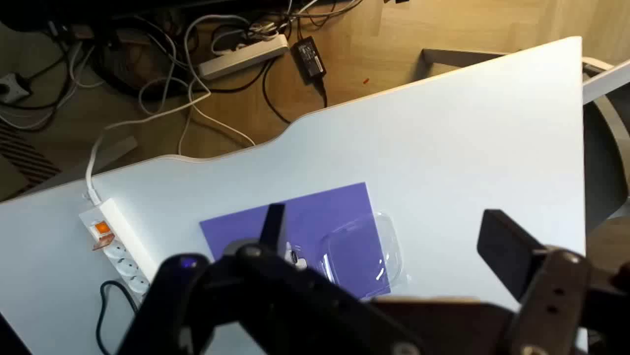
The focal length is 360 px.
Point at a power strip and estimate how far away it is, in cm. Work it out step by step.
Location: (266, 50)
Opposite edges: (198, 74), (287, 42)
Apparent size = √((287 - 198)² + (74 - 42)²) = 95 px
True size ≈ 32.2 cm
Depth = focal length × true size / apparent size = 360 × 32.2 / 95 = 122.0 cm
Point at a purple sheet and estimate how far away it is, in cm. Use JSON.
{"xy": [318, 212], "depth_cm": 68.6}
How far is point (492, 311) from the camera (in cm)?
9.3
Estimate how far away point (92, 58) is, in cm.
126.7
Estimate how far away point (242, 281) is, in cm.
11.0
